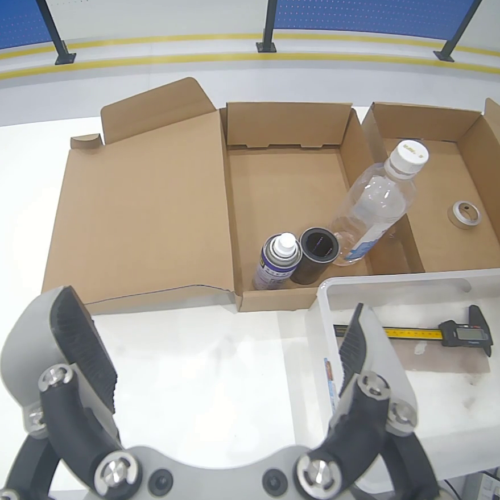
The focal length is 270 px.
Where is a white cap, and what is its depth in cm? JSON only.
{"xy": [408, 158], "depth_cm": 23.5}
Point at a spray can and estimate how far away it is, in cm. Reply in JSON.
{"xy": [282, 252], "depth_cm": 28.9}
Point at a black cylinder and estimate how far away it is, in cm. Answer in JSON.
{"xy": [320, 246], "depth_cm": 34.0}
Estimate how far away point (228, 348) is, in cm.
35.7
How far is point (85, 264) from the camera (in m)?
0.38
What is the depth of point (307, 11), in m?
1.79
